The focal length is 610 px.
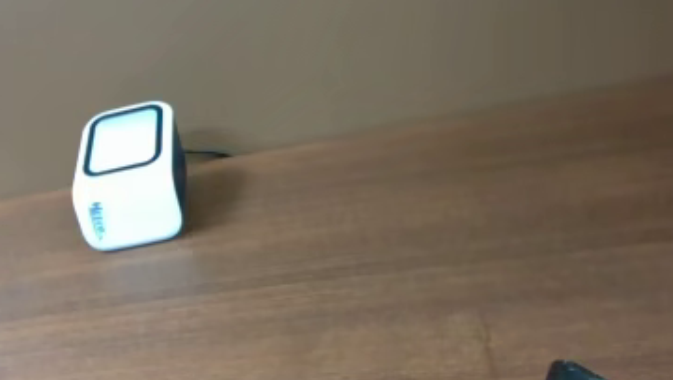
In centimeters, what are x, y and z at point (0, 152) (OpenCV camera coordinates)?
(-36.5, -4.0, 61.4)

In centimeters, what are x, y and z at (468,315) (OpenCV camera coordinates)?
(7.6, 7.3, 37.5)

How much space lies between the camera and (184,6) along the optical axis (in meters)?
0.551

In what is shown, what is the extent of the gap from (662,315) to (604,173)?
15.6 cm

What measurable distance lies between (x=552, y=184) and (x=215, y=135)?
32.2cm

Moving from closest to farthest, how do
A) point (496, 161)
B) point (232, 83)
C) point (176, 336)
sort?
point (176, 336) → point (496, 161) → point (232, 83)

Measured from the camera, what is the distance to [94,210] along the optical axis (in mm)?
485

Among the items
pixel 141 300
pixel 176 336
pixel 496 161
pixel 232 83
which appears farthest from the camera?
pixel 232 83

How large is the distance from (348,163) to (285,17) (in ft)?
0.490

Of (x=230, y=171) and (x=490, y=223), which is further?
(x=230, y=171)

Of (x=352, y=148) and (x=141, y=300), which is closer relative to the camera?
(x=141, y=300)

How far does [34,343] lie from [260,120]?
12.05 inches

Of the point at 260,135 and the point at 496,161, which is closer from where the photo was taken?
the point at 496,161

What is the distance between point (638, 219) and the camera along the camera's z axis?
43.0 centimetres

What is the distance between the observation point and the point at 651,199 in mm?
446

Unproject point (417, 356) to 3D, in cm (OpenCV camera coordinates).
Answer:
(4.4, 9.2, 35.2)

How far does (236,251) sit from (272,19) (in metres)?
0.228

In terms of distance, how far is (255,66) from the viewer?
587 mm

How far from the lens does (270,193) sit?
549mm

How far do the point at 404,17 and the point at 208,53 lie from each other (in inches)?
7.43

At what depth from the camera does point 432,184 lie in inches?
20.21

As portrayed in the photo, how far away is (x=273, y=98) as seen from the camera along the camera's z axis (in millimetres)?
604

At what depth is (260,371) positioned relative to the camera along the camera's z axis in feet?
1.176
